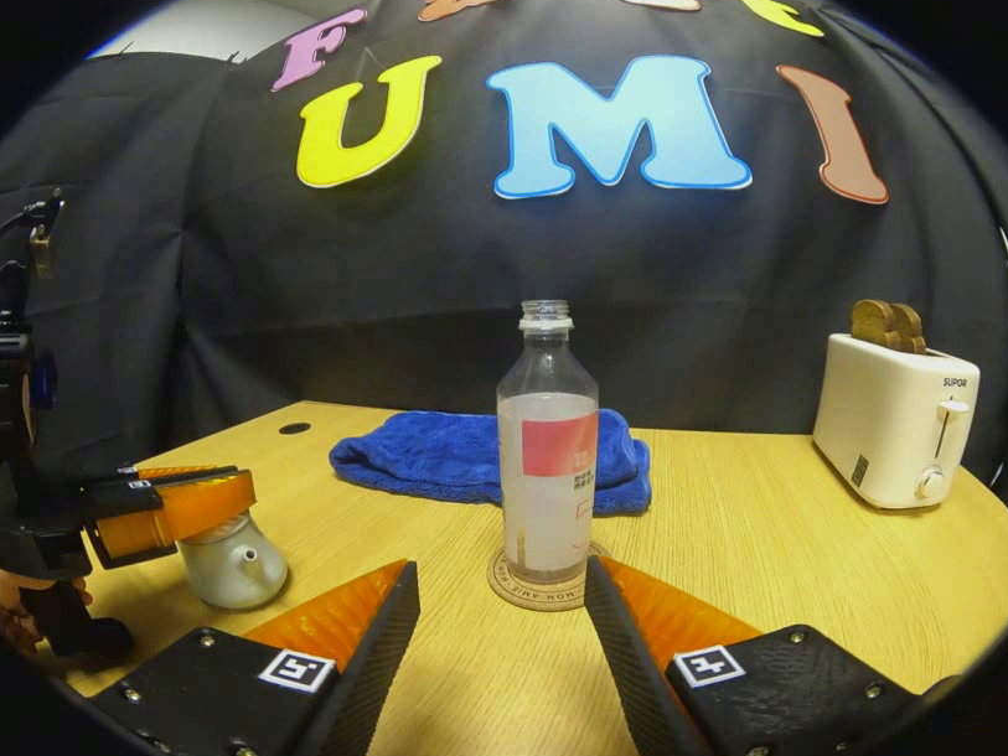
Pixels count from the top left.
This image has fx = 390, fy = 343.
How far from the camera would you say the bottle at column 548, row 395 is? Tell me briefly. The bottle at column 548, row 395 sits about 190 mm away.
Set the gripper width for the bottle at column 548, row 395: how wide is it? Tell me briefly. Around 50 mm across.
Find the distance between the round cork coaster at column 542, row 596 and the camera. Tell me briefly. Roughly 214 mm from the viewpoint.
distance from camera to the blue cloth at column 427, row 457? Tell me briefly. Its depth is about 382 mm.
